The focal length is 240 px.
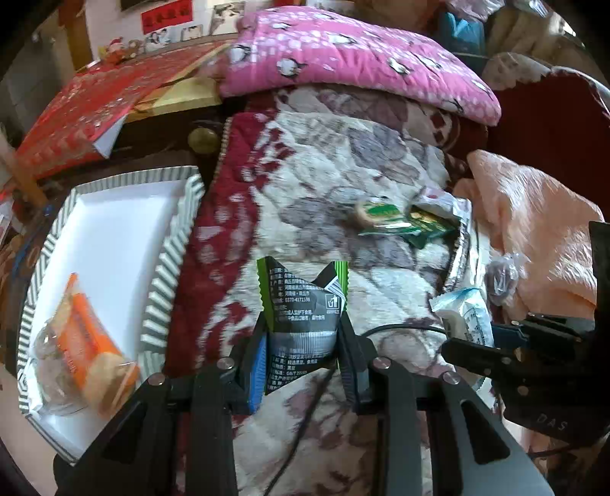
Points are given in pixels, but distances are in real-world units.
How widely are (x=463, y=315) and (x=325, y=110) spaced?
37.8 cm

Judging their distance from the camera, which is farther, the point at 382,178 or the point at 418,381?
the point at 382,178

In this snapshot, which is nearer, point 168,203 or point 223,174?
point 168,203

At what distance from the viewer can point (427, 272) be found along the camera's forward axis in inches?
9.00

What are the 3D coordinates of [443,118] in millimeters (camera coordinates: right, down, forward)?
(272, -268, 337)

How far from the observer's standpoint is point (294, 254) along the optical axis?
0.21m

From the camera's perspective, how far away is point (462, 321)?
12.4cm

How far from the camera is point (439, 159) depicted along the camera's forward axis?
0.35m

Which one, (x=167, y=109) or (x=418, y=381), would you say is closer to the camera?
(x=418, y=381)

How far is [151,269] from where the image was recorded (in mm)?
194

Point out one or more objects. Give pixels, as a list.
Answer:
- orange packet [88,340]
- red box [88,111]
- pink quilt [343,53]
- black cable [305,420]

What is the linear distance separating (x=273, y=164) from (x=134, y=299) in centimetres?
22.3

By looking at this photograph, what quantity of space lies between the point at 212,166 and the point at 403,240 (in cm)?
50.0

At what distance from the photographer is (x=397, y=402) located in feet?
0.19

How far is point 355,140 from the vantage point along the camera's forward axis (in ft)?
1.03

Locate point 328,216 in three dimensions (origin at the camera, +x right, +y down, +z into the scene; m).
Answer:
(0.027, -0.043, 0.247)

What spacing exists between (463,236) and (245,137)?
1.080ft

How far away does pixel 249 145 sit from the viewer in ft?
1.02
